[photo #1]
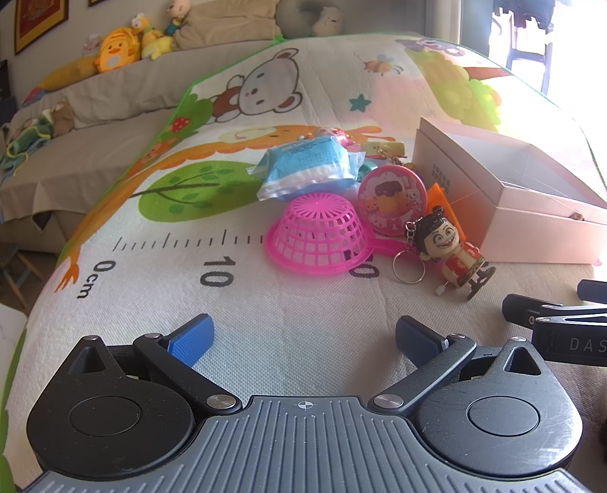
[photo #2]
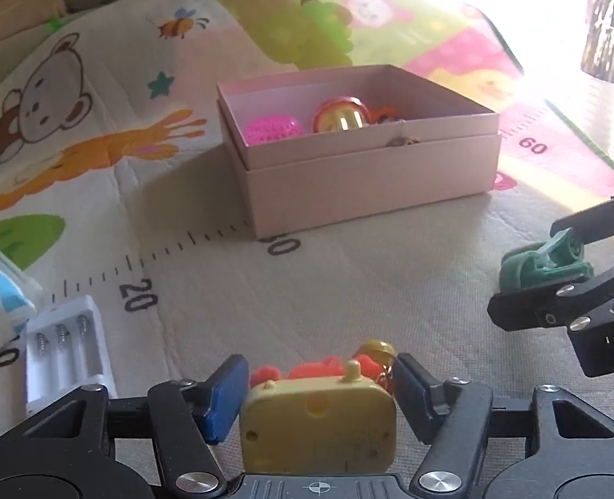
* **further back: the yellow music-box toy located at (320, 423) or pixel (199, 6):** pixel (199, 6)
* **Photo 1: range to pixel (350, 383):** 129 mm
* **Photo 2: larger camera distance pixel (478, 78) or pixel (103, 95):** pixel (103, 95)
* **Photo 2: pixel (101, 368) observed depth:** 186 mm
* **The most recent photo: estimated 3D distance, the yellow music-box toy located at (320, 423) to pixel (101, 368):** 131 mm
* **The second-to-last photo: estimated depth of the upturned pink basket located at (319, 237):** 185 mm
